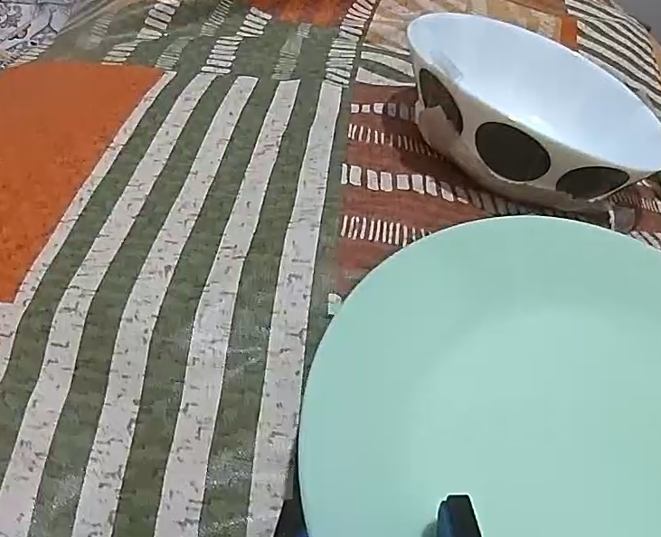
The surface at (x=225, y=41) is how far from the camera?
(A) 176 mm (B) 331 mm

B

which one is more distant the surface at (x=14, y=214) or the surface at (x=35, y=438)
(A) the surface at (x=14, y=214) (B) the surface at (x=35, y=438)

A

Find the distance between the surface at (x=6, y=365) and the camera.
(A) 153 mm (B) 1551 mm (C) 717 mm (D) 331 mm

A

need distance the surface at (x=485, y=181) to the surface at (x=184, y=361)
(A) 151 mm (B) 102 mm (C) 69 mm

A

Tell me how far into the scene the surface at (x=201, y=310) sits, measured from the camera.
(A) 764 mm (B) 367 mm (C) 176 mm

C

What distance separates the surface at (x=35, y=438) from the surface at (x=6, y=365)?
(A) 18 mm (B) 29 mm (C) 48 mm (D) 78 mm

B

